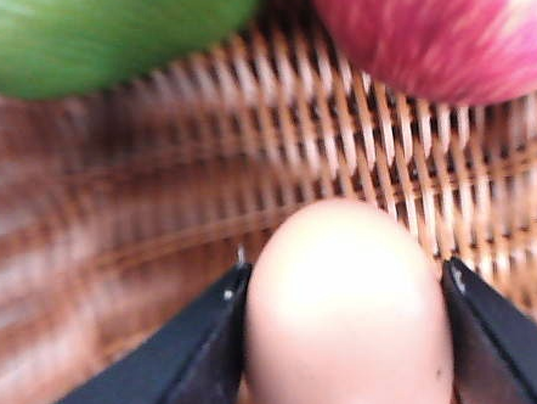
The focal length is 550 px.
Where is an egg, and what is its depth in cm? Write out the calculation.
Position in the image: (349, 346)
Opposite edges: (246, 318), (446, 318)
Span in pixels = 446 − 246 = 200 px
Physical span ≈ 3.9 cm
Depth = focal length × physical span ÷ span in pixels = 550 × 3.9 ÷ 200 = 10.7 cm
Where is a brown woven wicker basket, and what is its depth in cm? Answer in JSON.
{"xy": [102, 206], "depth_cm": 14.5}
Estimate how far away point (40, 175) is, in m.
0.135
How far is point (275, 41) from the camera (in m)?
0.146
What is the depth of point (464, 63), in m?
0.094
